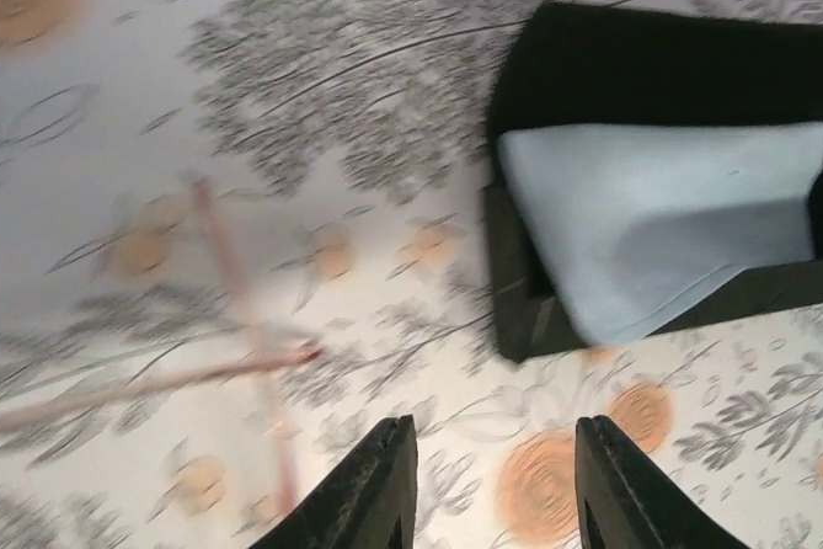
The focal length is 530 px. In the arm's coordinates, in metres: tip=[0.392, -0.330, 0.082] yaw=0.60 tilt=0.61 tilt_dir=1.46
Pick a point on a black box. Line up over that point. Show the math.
Black box: pixel (651, 69)
Going straight down, the gripper lands at: (401, 371)
Gap right in the image ≈ 0.065 m
Gap up in the image ≈ 0.085 m
Image right, in the arm's axes = (cos(yaw), sin(yaw)) = (cos(0.60), sin(0.60)) = (0.825, 0.565)
Image up, in the arm's axes = (-sin(yaw), cos(yaw)) = (-0.565, 0.825)
Move = gap right × image right + gap up × image up = 0.065 × (0.825, 0.565) + 0.085 × (-0.565, 0.825) = (0.006, 0.107) m
Target = tip + move = (0.392, -0.330) + (0.006, 0.107) = (0.398, -0.223) m
Distance to move = √(0.006² + 0.107²) = 0.107 m
Lined up before moving (within 0.02 m)? 0.107 ≥ 0.02, so no
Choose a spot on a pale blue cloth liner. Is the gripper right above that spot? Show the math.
Pale blue cloth liner: pixel (664, 217)
Going straight down, the gripper lands at: (401, 371)
Gap right in the image ≈ 0.087 m
Gap up in the image ≈ 0.046 m
Image right, in the arm's axes = (cos(yaw), sin(yaw)) = (cos(0.60), sin(0.60)) = (0.825, 0.565)
Image up, in the arm's axes = (-sin(yaw), cos(yaw)) = (-0.565, 0.825)
Move = gap right × image right + gap up × image up = 0.087 × (0.825, 0.565) + 0.046 × (-0.565, 0.825) = (0.046, 0.087) m
Target = tip + move = (0.392, -0.330) + (0.046, 0.087) = (0.438, -0.243) m
Distance to move = √(0.046² + 0.087²) = 0.098 m
Lined up (within 0.02 m)? 0.098 ≥ 0.02, so no
